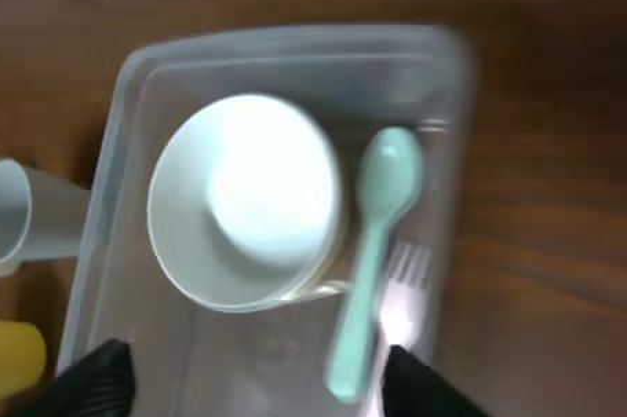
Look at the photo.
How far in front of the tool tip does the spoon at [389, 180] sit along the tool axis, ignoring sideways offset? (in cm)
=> Estimated 16.8 centimetres.
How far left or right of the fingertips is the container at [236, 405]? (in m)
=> It's 0.012 metres left.
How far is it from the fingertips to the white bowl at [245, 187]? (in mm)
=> Around 197 millimetres to the white bowl at [245, 187].
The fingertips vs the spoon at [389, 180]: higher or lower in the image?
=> In the image, the fingertips appear lower than the spoon at [389, 180].
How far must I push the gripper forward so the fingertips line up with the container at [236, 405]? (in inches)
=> The container at [236, 405]: 5.9 inches.
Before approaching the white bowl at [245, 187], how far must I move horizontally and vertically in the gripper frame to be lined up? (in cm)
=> The gripper should go 0.5 centimetres left and 3.1 centimetres down.
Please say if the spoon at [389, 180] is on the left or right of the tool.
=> Confirmed: right.
